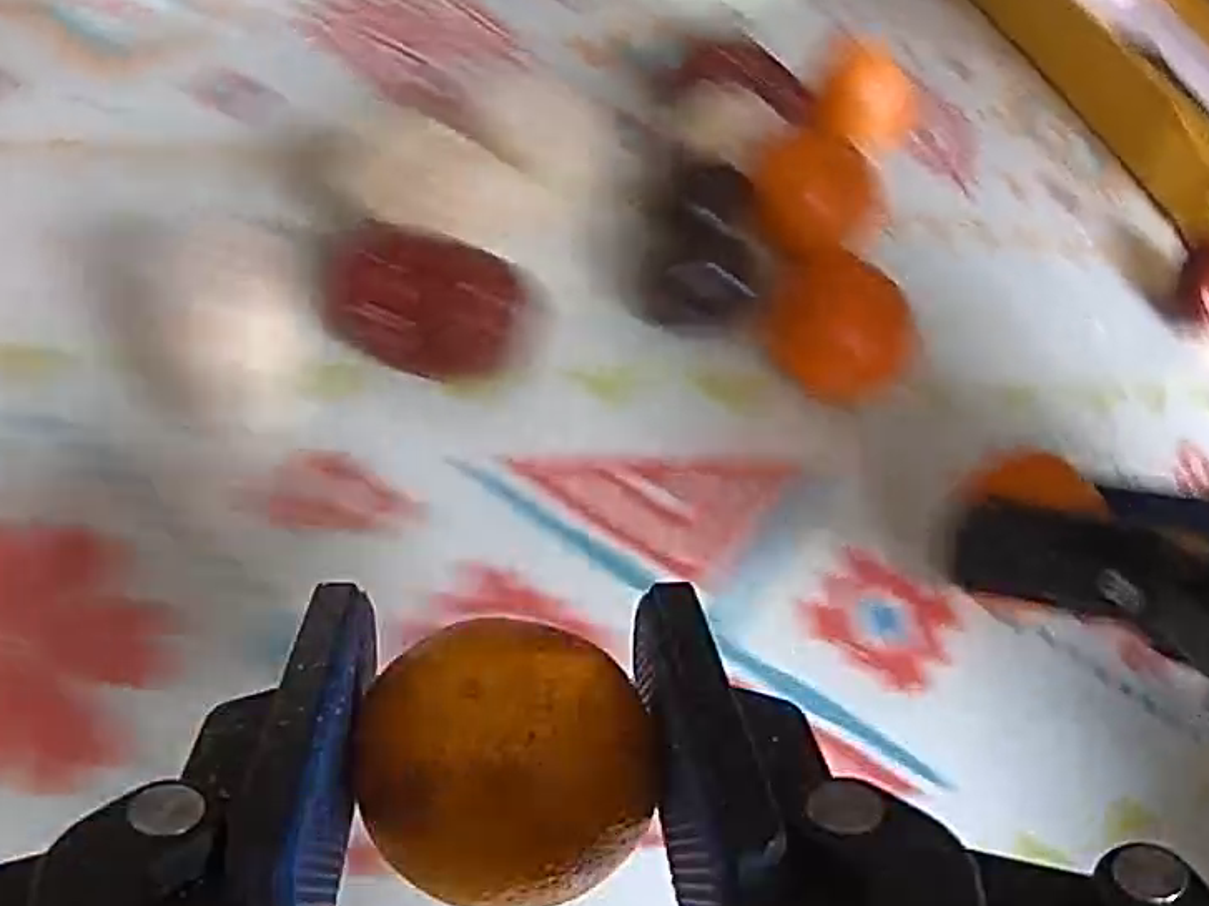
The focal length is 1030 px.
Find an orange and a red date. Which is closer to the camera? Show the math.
Orange: pixel (837, 324), depth: about 21.7 cm
Red date: pixel (439, 310), depth: about 19.5 cm
Compare the depths: 19.5 < 21.7
Closer: red date
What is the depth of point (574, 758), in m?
0.100
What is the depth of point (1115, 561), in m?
0.149
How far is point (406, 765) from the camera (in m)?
0.100
